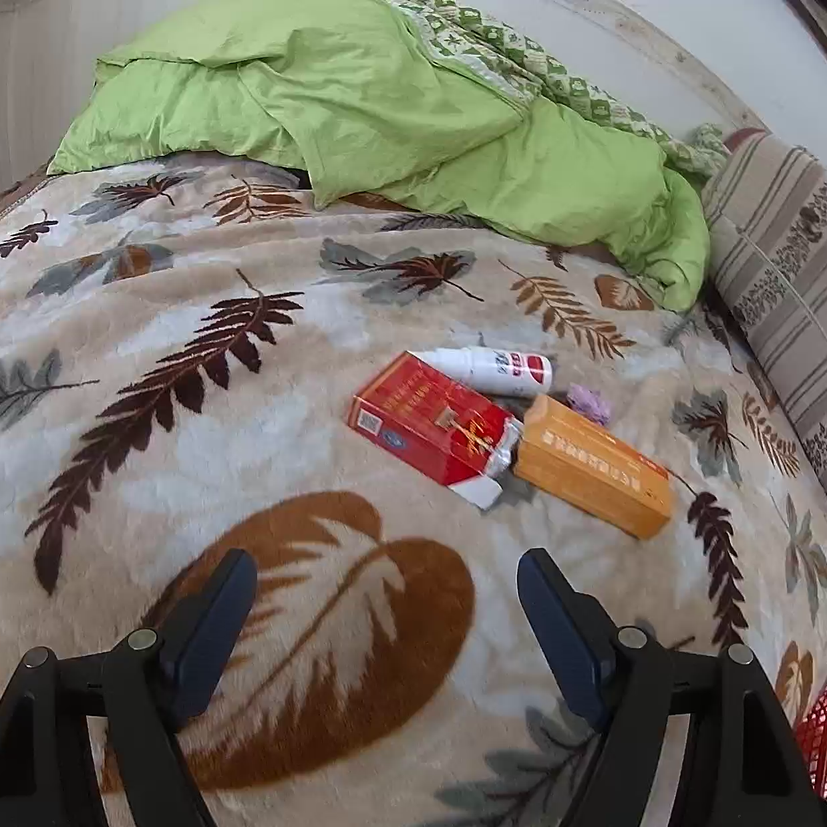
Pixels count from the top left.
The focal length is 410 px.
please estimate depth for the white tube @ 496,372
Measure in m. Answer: That's 0.246 metres.
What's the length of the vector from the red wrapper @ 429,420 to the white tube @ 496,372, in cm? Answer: Straight line: 6.6 centimetres.
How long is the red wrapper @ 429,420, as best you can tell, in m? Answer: Roughly 0.085 metres.
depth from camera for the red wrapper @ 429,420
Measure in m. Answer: It's about 0.212 metres away.
